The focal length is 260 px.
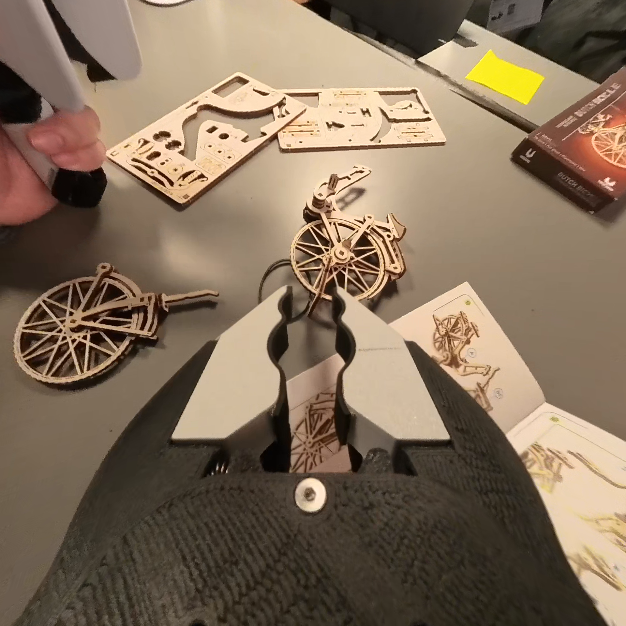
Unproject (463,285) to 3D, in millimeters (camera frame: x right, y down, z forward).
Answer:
(101, -19, 177)

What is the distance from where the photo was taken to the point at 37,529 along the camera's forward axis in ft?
0.404

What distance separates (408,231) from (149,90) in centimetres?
28.8

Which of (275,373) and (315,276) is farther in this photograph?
(315,276)

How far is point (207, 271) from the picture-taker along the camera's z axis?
0.607 feet

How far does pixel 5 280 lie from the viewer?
170 millimetres

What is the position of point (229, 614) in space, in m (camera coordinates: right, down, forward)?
(-0.012, 0.043, 0.038)

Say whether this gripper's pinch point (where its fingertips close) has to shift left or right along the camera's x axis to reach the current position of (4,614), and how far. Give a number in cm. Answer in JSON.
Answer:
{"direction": "left", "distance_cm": 13.0}

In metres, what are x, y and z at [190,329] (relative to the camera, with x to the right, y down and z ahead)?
(-0.078, 0.011, 0.167)

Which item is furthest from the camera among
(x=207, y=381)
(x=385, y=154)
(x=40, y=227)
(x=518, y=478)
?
(x=385, y=154)

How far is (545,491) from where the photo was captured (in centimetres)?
12.6

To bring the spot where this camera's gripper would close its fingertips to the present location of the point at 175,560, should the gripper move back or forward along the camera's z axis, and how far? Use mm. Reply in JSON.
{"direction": "back", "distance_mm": 111}

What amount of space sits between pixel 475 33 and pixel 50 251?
0.568m

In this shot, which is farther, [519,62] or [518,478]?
[519,62]

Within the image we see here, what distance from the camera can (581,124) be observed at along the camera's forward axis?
25.9 centimetres

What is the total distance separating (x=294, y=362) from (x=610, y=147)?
0.357 metres

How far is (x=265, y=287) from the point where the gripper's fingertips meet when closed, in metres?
0.045

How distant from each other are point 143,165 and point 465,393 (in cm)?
27.6

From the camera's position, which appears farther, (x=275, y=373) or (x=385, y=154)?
(x=385, y=154)

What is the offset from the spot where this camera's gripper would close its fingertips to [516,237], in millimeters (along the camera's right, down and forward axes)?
(171, -50, 67)

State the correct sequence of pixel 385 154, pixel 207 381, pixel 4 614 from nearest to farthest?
1. pixel 207 381
2. pixel 4 614
3. pixel 385 154

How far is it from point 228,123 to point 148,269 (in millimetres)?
168

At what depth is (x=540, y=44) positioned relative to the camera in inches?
74.96

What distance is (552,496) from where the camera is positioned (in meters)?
0.124

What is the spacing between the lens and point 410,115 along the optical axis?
272 mm

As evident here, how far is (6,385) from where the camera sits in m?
0.146

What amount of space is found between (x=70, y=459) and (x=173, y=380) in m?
0.113
